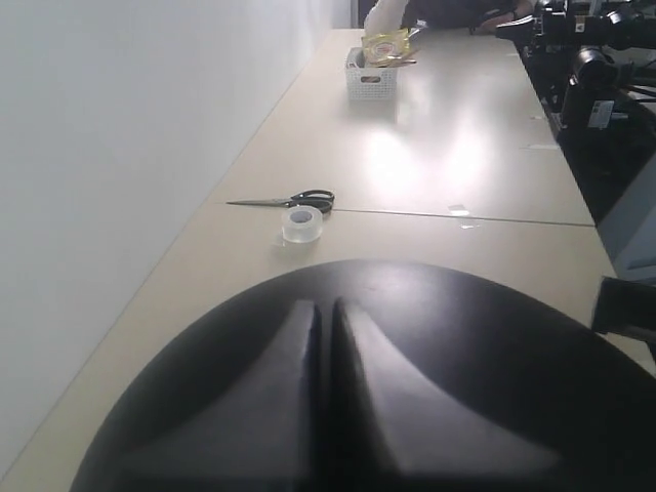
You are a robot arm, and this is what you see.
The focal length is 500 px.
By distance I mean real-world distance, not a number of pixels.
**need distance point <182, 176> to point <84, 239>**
26.4 centimetres

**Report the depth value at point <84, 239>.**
62.7 centimetres

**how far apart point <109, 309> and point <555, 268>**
64.3 centimetres

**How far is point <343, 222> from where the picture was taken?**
87.8 centimetres

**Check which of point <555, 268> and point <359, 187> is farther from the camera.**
point <359, 187>

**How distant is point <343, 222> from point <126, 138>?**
37.3 centimetres

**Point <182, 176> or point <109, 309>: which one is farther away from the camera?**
point <182, 176>

